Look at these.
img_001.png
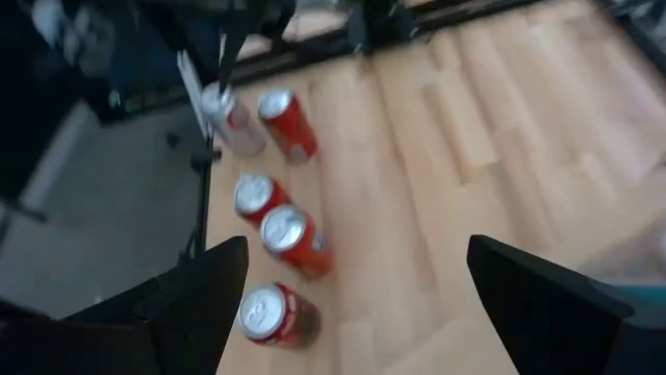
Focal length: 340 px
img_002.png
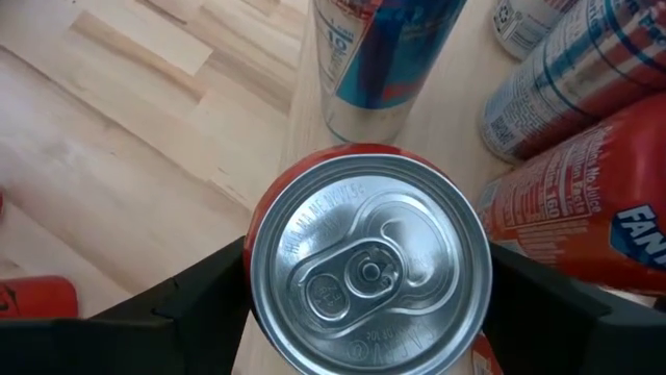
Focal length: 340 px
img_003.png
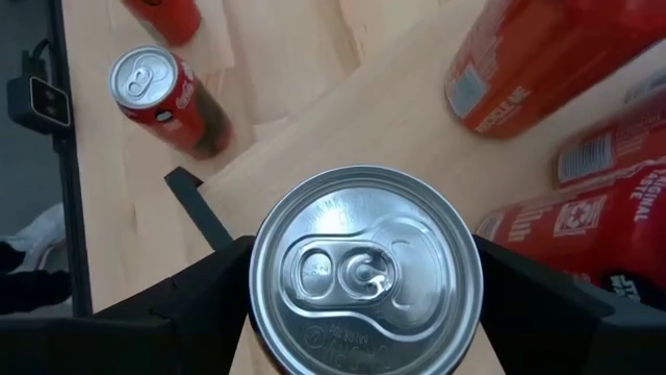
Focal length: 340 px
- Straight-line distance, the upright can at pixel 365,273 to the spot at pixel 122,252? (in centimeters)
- 35.9 centimetres
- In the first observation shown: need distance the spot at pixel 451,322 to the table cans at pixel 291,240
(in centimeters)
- 21.9 centimetres
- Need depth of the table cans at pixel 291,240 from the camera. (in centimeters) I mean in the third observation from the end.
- 37.5 centimetres
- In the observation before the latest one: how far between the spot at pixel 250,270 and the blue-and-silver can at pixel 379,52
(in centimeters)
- 8.1 centimetres
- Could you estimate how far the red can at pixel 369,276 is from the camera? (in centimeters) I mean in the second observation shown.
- 7.6 centimetres
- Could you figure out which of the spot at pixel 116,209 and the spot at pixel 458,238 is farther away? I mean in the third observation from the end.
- the spot at pixel 116,209
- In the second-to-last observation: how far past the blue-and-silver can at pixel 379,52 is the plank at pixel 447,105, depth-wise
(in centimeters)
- 10.4 centimetres
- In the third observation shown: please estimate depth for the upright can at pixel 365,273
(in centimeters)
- 7.9 centimetres
